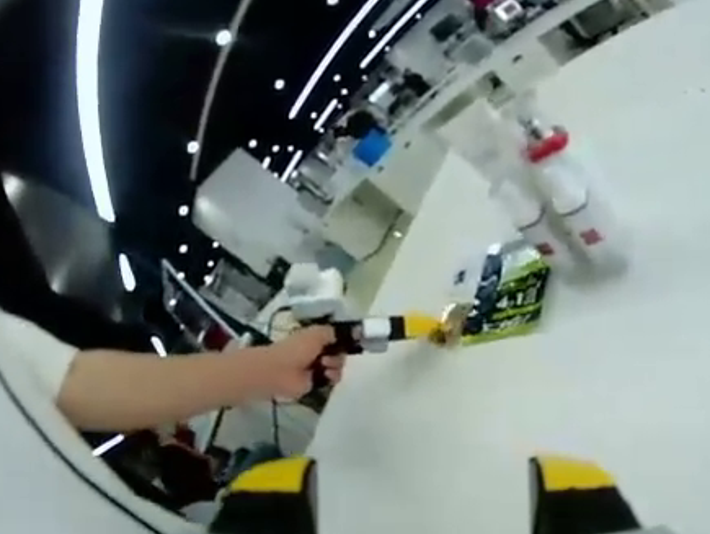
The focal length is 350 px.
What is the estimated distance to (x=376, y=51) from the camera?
535.0 centimetres

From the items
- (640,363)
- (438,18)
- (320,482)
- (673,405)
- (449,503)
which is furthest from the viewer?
(438,18)

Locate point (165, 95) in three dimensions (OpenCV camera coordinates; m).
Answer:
(-1.849, -1.629, 2.559)

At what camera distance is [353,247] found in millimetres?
3900

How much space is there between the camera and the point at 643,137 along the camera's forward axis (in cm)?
29.0

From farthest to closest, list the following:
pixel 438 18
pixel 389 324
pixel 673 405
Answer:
pixel 438 18, pixel 389 324, pixel 673 405

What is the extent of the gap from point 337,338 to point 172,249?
5.401m

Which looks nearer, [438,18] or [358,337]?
[358,337]

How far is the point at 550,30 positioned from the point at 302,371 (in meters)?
2.366

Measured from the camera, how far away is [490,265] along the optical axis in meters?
0.420

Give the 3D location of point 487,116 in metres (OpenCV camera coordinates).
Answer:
(0.101, -0.127, 0.246)

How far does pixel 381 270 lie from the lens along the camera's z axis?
3369mm

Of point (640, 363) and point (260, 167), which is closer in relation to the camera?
point (640, 363)

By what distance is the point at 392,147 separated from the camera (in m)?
2.983

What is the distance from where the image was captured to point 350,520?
0.327 m

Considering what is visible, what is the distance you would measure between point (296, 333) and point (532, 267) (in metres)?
0.281

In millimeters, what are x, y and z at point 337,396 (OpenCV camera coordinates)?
(-38, 229, 584)

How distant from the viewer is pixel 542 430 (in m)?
0.210

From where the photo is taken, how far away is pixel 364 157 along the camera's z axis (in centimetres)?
308.6

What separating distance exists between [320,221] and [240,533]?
4.046 metres

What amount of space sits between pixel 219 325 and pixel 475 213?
1.799 ft

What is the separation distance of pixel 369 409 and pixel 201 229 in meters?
5.140

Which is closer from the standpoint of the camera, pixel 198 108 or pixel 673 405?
pixel 673 405
